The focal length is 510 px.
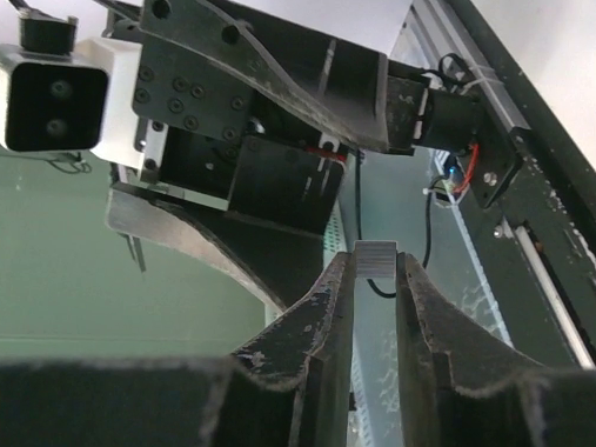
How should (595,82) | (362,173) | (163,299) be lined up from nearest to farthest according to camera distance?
(595,82)
(362,173)
(163,299)

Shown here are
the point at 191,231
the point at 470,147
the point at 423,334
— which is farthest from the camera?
the point at 470,147

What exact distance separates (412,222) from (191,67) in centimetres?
47.3

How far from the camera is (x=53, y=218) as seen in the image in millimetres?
1341

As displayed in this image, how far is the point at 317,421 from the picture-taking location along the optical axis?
5.4cm

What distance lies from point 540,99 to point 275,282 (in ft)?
1.186

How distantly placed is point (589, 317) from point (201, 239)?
0.290 metres

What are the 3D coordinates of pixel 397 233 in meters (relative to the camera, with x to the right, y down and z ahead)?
(0.141, 0.014, 0.697)

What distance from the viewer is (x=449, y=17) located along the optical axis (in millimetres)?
628

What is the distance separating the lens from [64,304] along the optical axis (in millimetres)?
1359

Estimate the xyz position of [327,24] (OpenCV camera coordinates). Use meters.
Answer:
(0.046, -0.304, 0.762)

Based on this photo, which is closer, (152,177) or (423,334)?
(423,334)

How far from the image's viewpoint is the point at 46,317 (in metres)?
1.353

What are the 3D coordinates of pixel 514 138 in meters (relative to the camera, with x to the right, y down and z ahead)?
(0.204, -0.081, 0.450)

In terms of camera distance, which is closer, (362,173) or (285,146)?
(285,146)

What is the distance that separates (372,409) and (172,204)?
58.0cm

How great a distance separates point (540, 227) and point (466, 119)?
5.82 inches

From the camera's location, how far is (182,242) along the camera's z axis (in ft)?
0.784

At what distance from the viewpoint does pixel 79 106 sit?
0.246m

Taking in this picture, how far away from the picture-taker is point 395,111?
1.566 ft

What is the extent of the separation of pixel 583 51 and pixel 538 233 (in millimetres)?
159

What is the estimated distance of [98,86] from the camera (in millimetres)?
247
